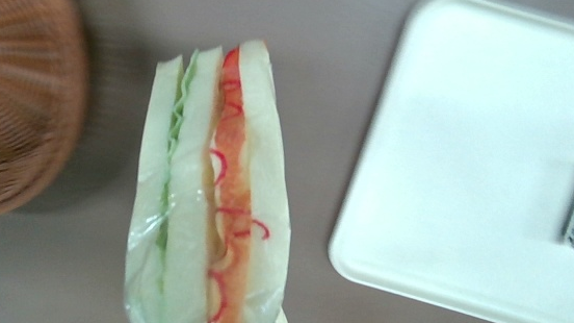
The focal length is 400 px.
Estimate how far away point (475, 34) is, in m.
0.32
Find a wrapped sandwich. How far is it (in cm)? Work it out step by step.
Position in the image: (210, 233)
Endpoints: (132, 215), (288, 215)
Size in the image = 288 - 132 = 156 px
Physical size: about 4.0 cm
Distance from the camera = focal length * physical size / size in the image = 400 * 4.0 / 156 = 10.3 cm
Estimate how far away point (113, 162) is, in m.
0.39
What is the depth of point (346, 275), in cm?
38.5
